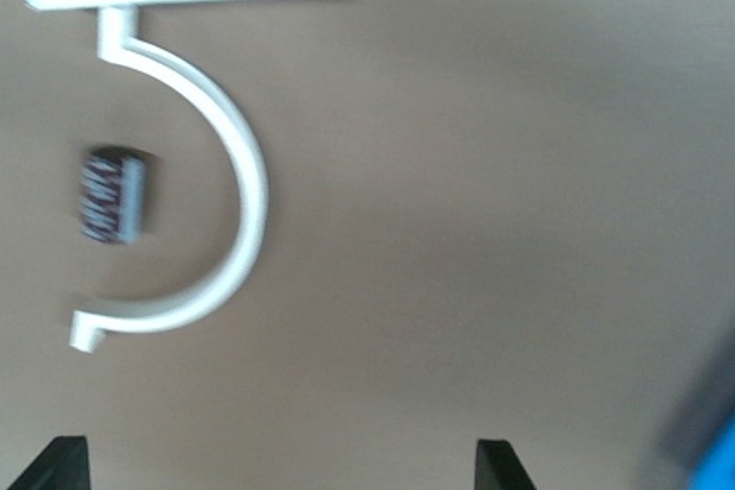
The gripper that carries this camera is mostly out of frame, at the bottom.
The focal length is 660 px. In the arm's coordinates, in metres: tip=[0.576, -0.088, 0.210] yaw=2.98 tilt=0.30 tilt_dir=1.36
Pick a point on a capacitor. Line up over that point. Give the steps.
Capacitor: pixel (114, 193)
Where the gripper would land: (308, 190)
Error right in the image ≈ -0.099 m
Error up in the image ≈ 0.009 m
Image right, in the arm's axes = (cos(yaw), sin(yaw)) = (cos(2.98), sin(2.98)) = (-0.987, 0.161)
Image up, in the arm's axes = (-sin(yaw), cos(yaw)) = (-0.161, -0.987)
Move = error right × image right + error up × image up = -0.099 × (-0.987, 0.161) + 0.009 × (-0.161, -0.987) = (0.096, -0.025) m
New position = tip + move = (0.576, -0.088) + (0.096, -0.025) = (0.672, -0.113) m
Length of the move = √(0.096² + (-0.025)²) = 0.099 m
Lined up before the move (within 0.02 m)? 0.099 ≥ 0.02, so no
